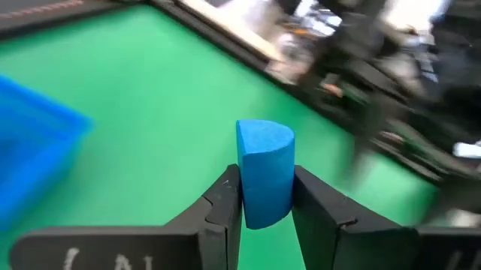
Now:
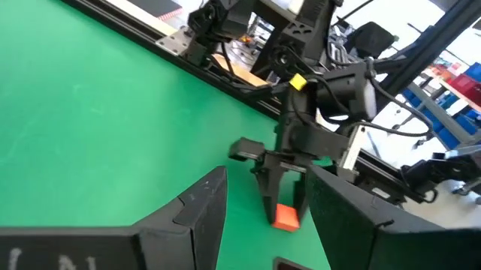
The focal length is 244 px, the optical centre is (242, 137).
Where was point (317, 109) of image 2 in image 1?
moved
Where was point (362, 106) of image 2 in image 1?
moved
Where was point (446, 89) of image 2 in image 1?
out of view
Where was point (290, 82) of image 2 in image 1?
moved
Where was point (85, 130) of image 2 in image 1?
hidden
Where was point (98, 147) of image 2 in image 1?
hidden
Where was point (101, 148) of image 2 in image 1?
hidden
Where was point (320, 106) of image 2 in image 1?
moved
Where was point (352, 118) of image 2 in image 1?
moved
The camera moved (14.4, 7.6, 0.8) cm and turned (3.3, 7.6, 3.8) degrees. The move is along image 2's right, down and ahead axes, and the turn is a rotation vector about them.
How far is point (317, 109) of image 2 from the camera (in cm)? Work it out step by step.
Match in image 1: it moved, so can't triangulate
Depth ≈ 34.5 cm
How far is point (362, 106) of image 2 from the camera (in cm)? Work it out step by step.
Match in image 1: it moved, so can't triangulate
Depth ≈ 29.0 cm
